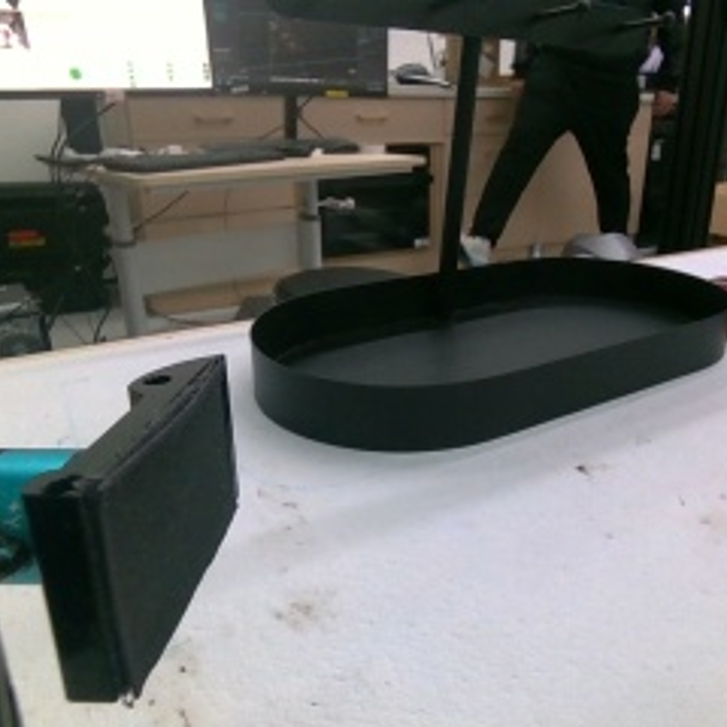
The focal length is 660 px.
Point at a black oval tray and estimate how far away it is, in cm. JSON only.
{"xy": [428, 361], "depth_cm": 37.3}
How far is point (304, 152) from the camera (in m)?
1.755
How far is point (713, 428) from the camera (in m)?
0.301
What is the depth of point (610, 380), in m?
0.322
